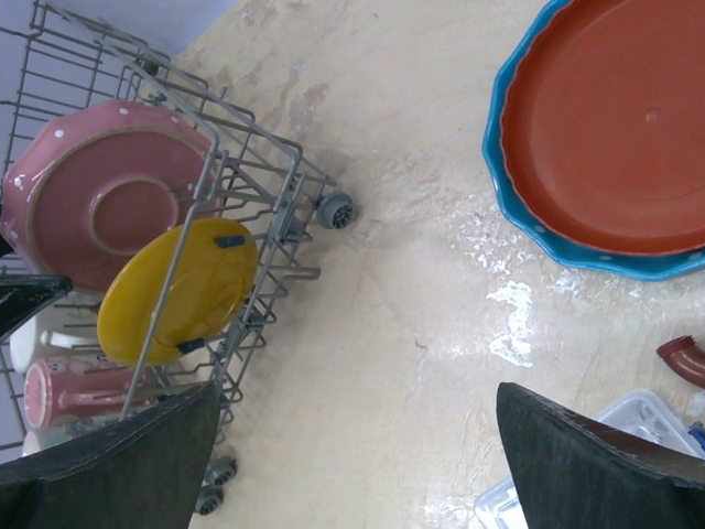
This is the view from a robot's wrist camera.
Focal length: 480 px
The translation of the small yellow plate at (214, 274) that puts it where the blue plate at (652, 269) is, in camera coordinates, is 0.28 m right, 0.00 m up and 0.13 m back.
Judged by distance to the camera, the pink dotted plate at (100, 175) versus the blue plate at (652, 269) is farther.
compared to the red-orange plate at (662, 112), the pink dotted plate at (100, 175) is more to the left in this shot.
The answer for where the small yellow plate at (214, 274) is vertically in the image relative to the pink dotted plate at (100, 175) is down.
The answer for where the red-orange plate at (662, 112) is vertically in the image relative to the small yellow plate at (214, 274) is up.
